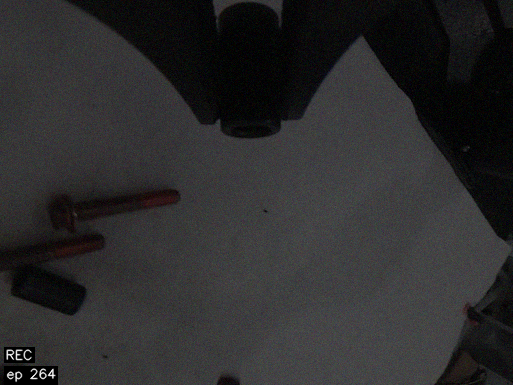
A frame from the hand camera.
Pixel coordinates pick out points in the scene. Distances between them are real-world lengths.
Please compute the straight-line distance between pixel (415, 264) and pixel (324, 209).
~0.190 m
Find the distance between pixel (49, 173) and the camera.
~0.209 m
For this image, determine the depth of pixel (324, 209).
~0.346 m
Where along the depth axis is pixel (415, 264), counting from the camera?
~0.469 m
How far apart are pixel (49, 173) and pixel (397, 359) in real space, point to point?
~0.481 m
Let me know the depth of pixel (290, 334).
~0.371 m
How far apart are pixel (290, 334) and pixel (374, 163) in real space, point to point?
~0.179 m
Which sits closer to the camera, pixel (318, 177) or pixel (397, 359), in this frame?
pixel (318, 177)
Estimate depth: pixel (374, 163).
~0.367 m
